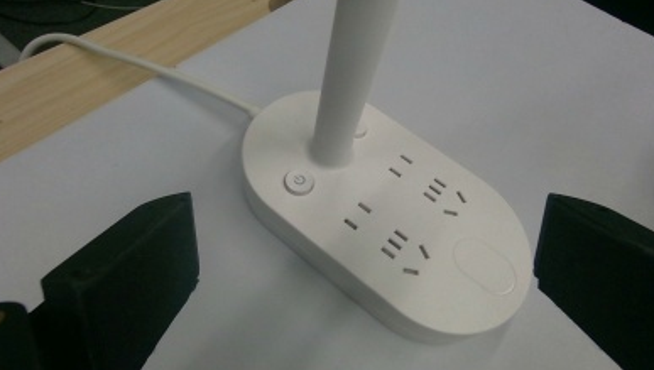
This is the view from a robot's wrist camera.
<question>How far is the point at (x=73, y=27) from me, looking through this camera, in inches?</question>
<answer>51.4 in</answer>
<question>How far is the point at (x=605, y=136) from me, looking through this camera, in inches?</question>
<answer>11.8 in</answer>
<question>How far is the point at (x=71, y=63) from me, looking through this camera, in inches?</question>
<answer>11.4 in</answer>
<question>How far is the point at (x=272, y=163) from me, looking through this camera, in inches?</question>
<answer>8.1 in</answer>
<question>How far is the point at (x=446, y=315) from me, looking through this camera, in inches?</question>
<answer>6.9 in</answer>
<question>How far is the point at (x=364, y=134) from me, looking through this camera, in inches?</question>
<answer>8.8 in</answer>
